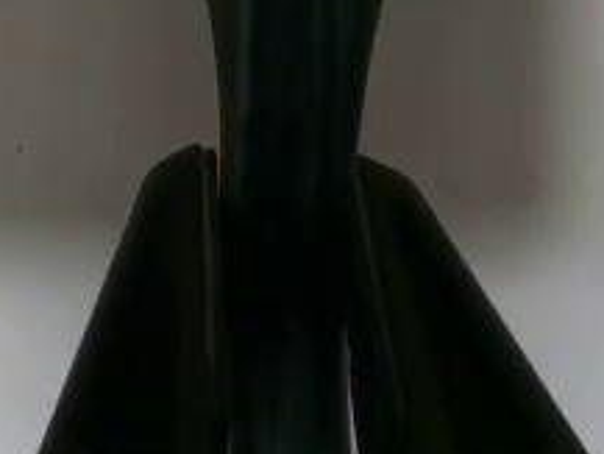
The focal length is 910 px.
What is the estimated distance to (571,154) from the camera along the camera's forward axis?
15.0 cm

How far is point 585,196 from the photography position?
0.503 feet

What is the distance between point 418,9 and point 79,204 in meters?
0.06

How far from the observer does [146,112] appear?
14.5 centimetres

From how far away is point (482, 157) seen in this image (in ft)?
0.49

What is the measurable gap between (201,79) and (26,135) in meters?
0.03

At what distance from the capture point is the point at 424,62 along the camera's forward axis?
142mm

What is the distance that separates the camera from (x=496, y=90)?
145mm

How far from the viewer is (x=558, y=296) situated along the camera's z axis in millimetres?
159

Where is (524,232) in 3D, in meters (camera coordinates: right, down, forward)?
(0.036, 0.001, 0.154)

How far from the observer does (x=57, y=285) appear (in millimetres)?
152

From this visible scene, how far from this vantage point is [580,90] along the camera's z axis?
0.481 ft

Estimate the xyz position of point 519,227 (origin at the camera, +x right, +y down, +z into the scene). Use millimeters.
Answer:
(35, 0, 154)

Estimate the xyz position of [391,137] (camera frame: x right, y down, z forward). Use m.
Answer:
(0.014, -0.014, 0.145)
